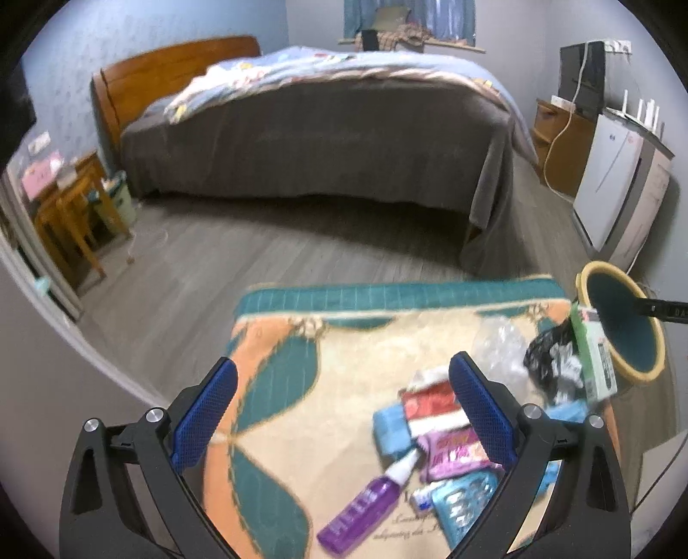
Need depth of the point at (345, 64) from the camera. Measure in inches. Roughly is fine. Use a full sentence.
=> Looking through the camera, the point at (345, 64) is about 22 in away.
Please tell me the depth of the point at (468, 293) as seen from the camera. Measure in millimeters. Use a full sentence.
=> Looking through the camera, the point at (468, 293) is about 340 mm away.
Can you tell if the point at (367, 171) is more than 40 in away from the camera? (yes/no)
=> no
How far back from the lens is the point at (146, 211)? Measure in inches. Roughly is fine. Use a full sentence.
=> The estimated depth of the point at (146, 211) from the camera is 45 in.
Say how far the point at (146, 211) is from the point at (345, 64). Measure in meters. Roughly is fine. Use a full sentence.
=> The distance from the point at (146, 211) to the point at (345, 64) is 1.27 m.
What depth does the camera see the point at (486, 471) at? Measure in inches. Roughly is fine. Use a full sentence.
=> The z-distance from the camera to the point at (486, 471) is 7 in.
